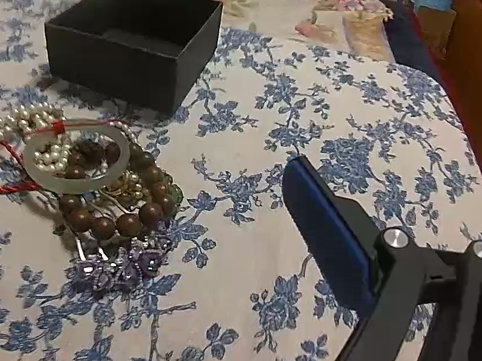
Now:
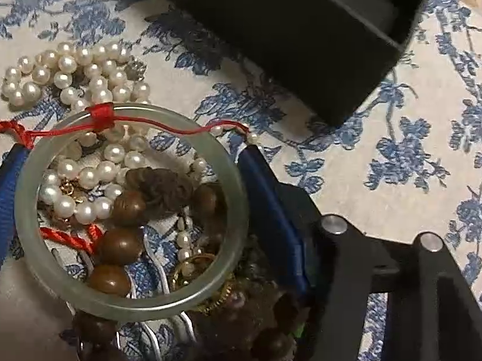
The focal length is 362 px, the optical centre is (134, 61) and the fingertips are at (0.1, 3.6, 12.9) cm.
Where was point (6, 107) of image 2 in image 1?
out of view
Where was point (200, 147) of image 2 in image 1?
[104, 130]
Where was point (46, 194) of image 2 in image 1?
[31, 164]
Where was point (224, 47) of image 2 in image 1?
[102, 96]
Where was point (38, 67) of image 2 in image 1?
[8, 120]
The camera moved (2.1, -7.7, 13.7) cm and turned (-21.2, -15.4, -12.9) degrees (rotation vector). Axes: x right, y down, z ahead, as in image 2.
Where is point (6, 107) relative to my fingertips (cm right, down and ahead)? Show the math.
Same point in image 1: out of view, so can't triangulate
Depth by eye ≈ 15.2 cm
Right of the camera ≈ -5.7 cm
Down from the camera ≈ 2.0 cm
From the fingertips = (right, down, depth) - fingertips = (-5.7, 2.0, 15.2) - (0.1, 3.6, 12.9) = (-5.8, -1.6, 2.3) cm
Would closing now pinch that exact spot? no
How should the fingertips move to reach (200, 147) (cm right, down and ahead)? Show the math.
Same point in image 1: (104, 130)
Lens distortion: small
Corrected for the turn = (104, 130) rotated by (21.2, 15.4, 12.9) degrees = (203, -2)
Disparity in y = -2 - 147 = -149 px
Pixels from centre = -2 - 61 = -63 px
Depth = (focal length · move down - pixels from centre · move ahead) / disparity = (362 · (-7.7) - (-63) · 13.7) / (-149) = (-2787.4 - (-863.1)) / (-149) = -1924.3 / (-149) = 12.9 cm
Right of the camera = (x - centre x) · depth / focal length = (200 - 134) · 12.9 / 362 = 2.4 cm
Down from the camera = (y - centre y) · depth / focal length = (147 - 61) · 12.9 / 362 = 3.1 cm
From the fingertips = (right, down, depth) - fingertips = (2.4, 3.1, 12.9) - (0.1, 3.6, 12.9) = (2.3, -0.5, 0.0) cm
Would closing now pinch that exact spot? maybe
